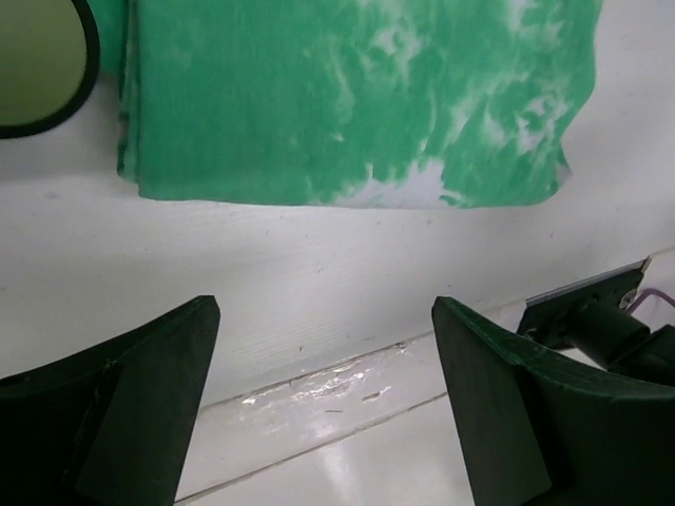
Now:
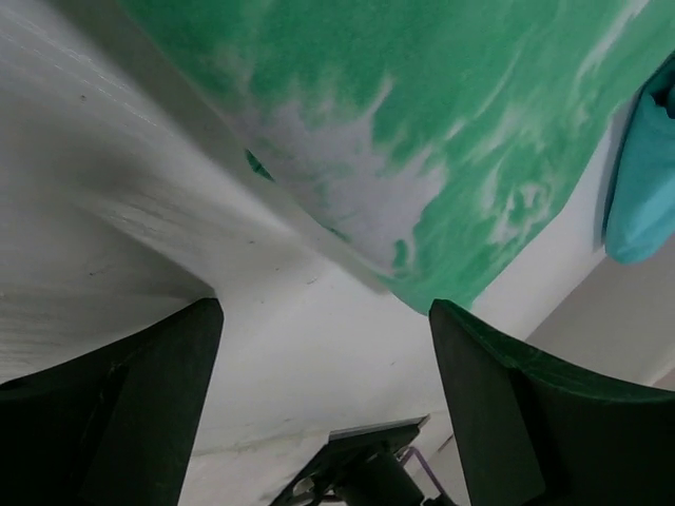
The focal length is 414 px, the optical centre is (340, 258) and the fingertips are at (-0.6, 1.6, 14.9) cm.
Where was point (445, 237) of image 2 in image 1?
[477, 174]
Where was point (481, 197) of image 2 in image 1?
[490, 138]
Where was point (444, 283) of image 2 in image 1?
[501, 192]
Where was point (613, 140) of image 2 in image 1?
out of view
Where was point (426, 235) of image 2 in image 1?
[458, 183]
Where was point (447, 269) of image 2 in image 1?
[495, 186]
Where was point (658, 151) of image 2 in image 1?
out of view
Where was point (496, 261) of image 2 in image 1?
[536, 160]
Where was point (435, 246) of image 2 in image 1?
[472, 182]
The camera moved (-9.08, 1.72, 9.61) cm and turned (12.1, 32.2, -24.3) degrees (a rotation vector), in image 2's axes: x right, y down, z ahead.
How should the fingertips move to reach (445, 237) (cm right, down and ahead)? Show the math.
Match in image 1: (477, 174)
Lens distortion: small
With the camera's turn undone = (477, 174) rotated by (-12.1, -32.2, 24.3) degrees = (247, 276)
Shift in x = 247 - 445 = -198 px
Pixels from centre = 247 - 340 = -93 px
Depth = (focal length × move right - pixels from centre × move ahead) / shift = (414 × (-9.08) - (-93) × 9.61) / (-198) = (-3759.12 - (-893.73)) / (-198) = -2865.39 / (-198) = 14.5 cm
Right of the camera = (x - centre x) × depth / focal length = (445 - 340) × 14.5 / 414 = 3.7 cm
Down from the camera = (y - centre y) × depth / focal length = (237 - 258) × 14.5 / 414 = -0.7 cm
From the fingertips = (right, down, depth) - fingertips = (3.7, -0.7, 14.5) - (-0.6, 1.6, 14.9) = (4.3, -2.3, -0.4) cm
Between the fingers? no
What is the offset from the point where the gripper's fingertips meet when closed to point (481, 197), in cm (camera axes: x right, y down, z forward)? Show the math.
Match in image 1: (490, 138)
Lens distortion: small
With the camera's turn undone = (490, 138) rotated by (-12.1, -32.2, 24.3) degrees = (270, 251)
Shift in x = 270 - 481 = -211 px
Pixels from centre = 270 - 340 = -70 px
Depth = (focal length × move right - pixels from centre × move ahead) / shift = (414 × (-9.08) - (-70) × 9.61) / (-211) = (-3759.12 - (-672.7)) / (-211) = -3086.42 / (-211) = 14.6 cm
Right of the camera = (x - centre x) × depth / focal length = (481 - 340) × 14.6 / 414 = 5.0 cm
Down from the camera = (y - centre y) × depth / focal length = (197 - 258) × 14.6 / 414 = -2.2 cm
From the fingertips = (right, down, depth) - fingertips = (5.0, -2.2, 14.6) - (-0.6, 1.6, 14.9) = (5.6, -3.8, -0.3) cm
Between the fingers? no
